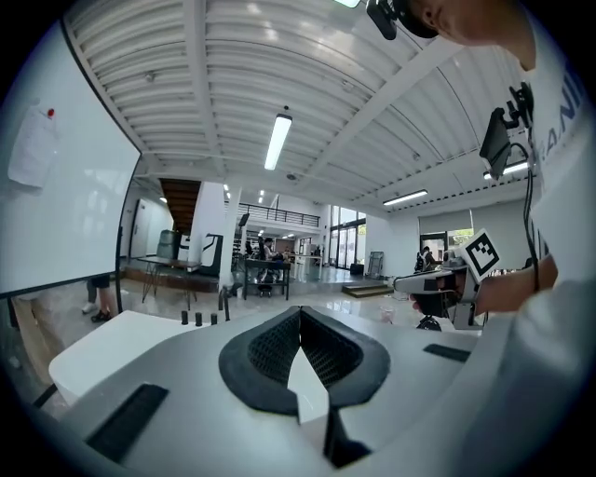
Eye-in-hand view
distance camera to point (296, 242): 238 in
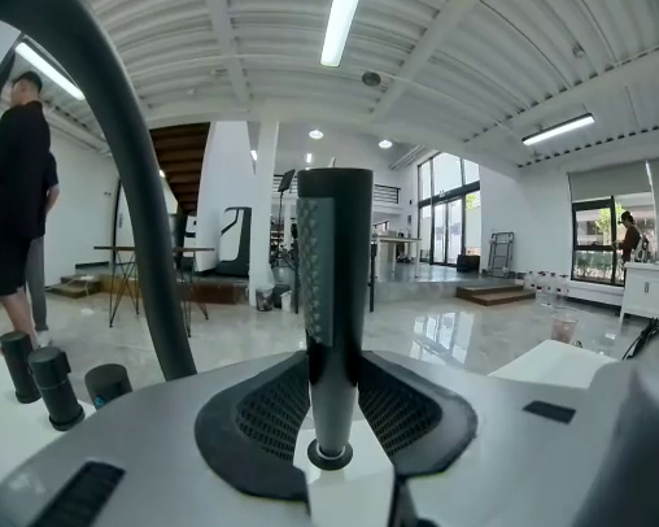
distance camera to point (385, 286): 117 in
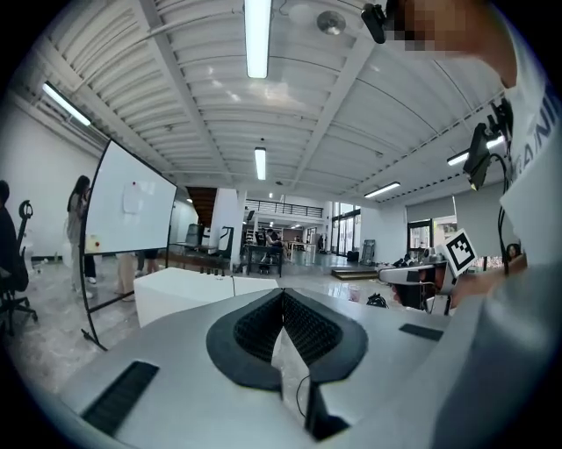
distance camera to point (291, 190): 174 in
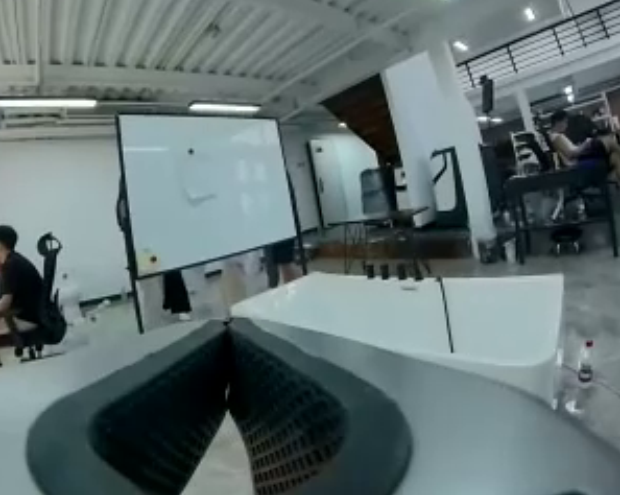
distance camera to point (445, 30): 129 in
